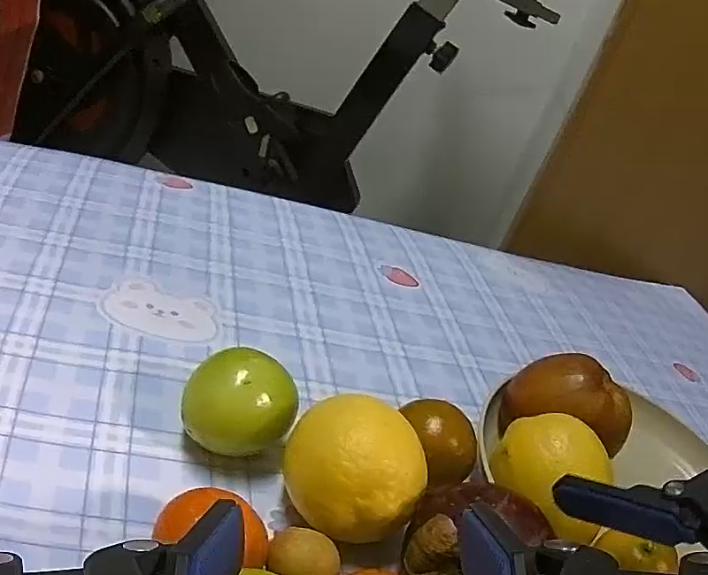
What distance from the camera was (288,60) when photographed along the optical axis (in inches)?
51.69

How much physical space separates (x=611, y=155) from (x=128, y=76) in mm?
830

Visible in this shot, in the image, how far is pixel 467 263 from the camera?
1.732 ft

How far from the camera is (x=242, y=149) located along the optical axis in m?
1.121

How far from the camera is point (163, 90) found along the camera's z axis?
1118mm

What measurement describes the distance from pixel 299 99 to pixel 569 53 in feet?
1.822

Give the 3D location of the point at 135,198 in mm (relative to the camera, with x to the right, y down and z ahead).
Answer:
(-148, -63, 433)

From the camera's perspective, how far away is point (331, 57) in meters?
1.293

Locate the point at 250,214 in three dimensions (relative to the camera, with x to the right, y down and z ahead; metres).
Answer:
(-0.074, -0.053, 0.470)

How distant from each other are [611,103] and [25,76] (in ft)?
3.383

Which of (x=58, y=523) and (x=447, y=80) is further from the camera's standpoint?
(x=447, y=80)

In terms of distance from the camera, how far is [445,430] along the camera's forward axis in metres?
0.275

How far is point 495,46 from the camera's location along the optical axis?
1.224 metres

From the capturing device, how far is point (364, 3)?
1233 mm

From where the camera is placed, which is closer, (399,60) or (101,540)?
(101,540)

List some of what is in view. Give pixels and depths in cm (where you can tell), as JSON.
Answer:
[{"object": "yellow lemon", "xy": [550, 461]}, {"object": "brown apple", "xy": [566, 394], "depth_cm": 30.3}, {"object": "exercise bike", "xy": [207, 39], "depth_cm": 104.9}, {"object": "plate", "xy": [664, 443], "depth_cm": 36.9}]

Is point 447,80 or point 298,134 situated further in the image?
point 447,80

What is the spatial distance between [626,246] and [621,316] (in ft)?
0.610
